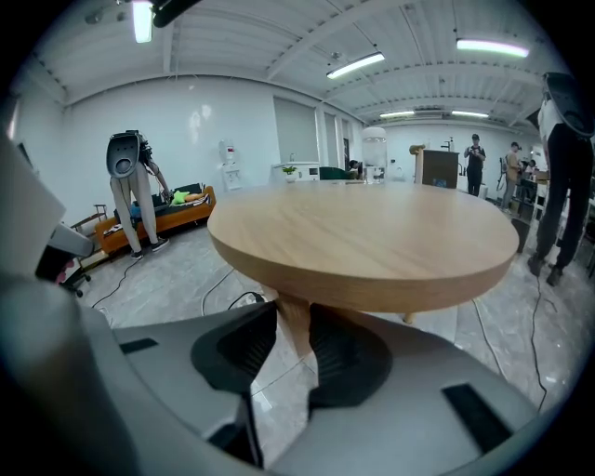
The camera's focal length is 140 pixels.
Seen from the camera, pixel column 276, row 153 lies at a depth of 280 cm.
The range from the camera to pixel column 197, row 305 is 53 cm.
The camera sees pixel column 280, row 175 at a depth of 272 cm.
